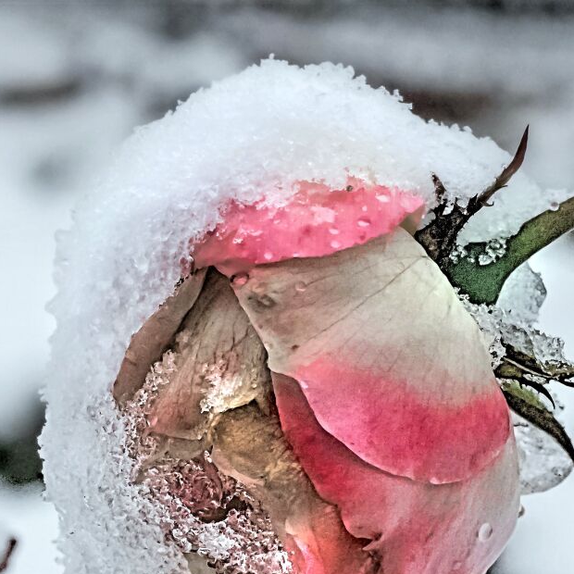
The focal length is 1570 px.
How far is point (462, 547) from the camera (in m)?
0.147
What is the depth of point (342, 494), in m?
0.140
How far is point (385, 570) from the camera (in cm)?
14.2
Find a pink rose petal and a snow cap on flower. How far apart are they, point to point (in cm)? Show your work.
Pink rose petal: pixel (408, 508), depth ≈ 14.2 cm
Snow cap on flower: pixel (273, 417), depth ≈ 14.2 cm
Gap in the image plane ≈ 1.5 cm
Depth gap = 14.2 − 14.2 = 0.0 cm
Straight-line distance = √(gap in the image plane² + depth gap²) = √(1.5² + 0.0²) = 1.5 cm
